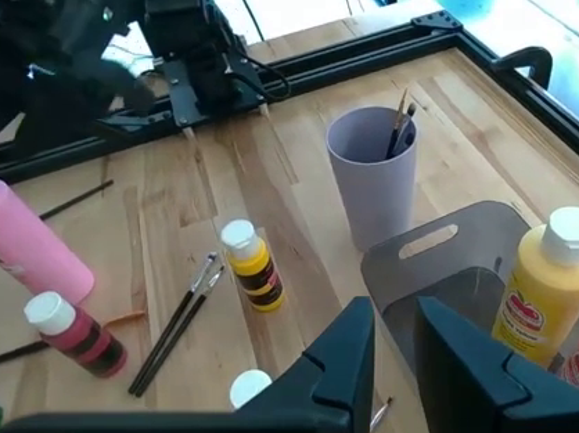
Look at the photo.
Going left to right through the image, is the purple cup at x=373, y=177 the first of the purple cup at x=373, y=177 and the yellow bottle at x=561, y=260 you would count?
yes
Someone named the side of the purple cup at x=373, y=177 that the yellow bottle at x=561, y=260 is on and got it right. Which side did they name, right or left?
right
